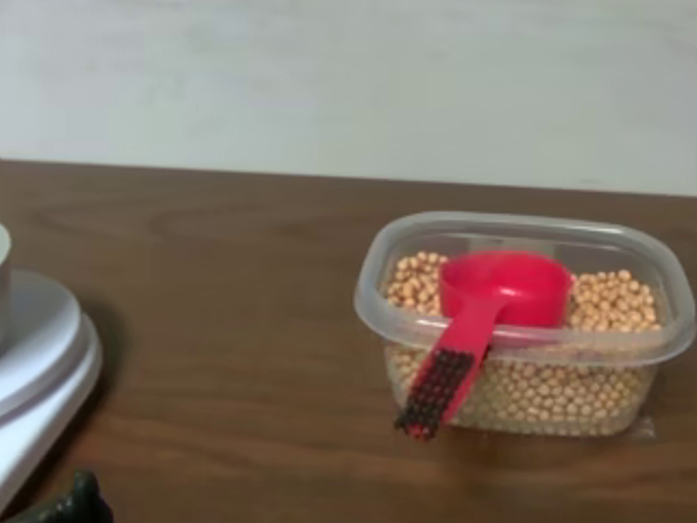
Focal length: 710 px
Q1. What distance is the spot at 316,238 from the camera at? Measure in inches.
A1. 20.8 in

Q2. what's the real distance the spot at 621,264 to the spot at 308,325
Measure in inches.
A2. 7.3 in

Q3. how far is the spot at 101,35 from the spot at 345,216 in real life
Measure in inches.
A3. 9.8 in

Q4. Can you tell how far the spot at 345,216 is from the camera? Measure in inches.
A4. 22.1 in

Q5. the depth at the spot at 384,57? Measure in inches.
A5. 22.7 in

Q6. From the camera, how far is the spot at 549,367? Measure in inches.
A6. 11.8 in

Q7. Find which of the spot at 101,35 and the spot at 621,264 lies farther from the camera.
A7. the spot at 101,35

